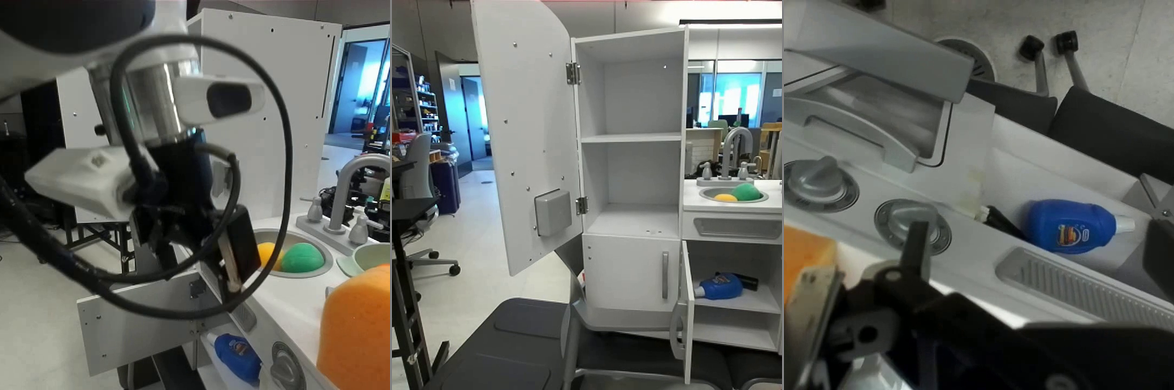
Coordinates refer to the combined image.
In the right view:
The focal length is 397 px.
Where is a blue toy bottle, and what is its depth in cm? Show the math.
Position in the image: (1069, 227)
Endpoints: (1022, 221), (1115, 234)
Apparent size = √((1115 - 1022)² + (234 - 221)²) = 94 px
Physical size ≈ 11.6 cm
Distance from the camera = focal length · physical size / apparent size = 397 · 11.6 / 94 = 49.0 cm
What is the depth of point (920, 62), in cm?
42.3
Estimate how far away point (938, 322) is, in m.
0.088
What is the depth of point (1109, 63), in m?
1.038
